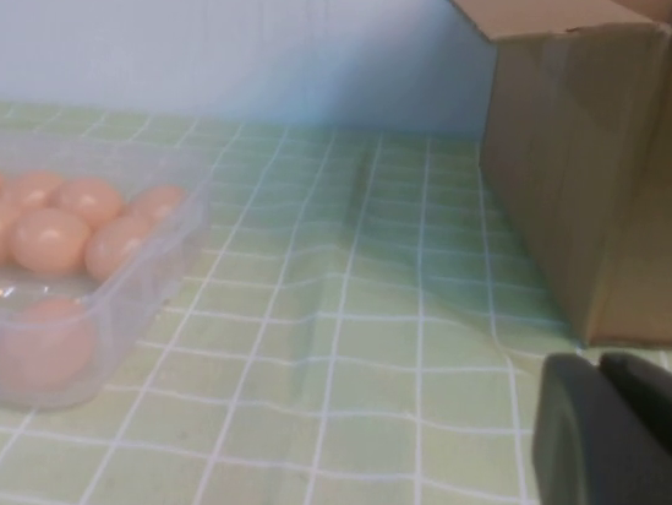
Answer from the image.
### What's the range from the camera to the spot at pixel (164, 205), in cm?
45.0cm.

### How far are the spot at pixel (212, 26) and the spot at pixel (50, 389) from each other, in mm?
434mm.

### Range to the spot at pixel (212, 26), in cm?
68.4cm.

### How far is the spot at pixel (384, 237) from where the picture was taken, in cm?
52.8cm.

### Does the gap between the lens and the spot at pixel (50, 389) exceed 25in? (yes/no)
No.

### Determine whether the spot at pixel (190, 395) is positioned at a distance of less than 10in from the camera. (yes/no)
No.

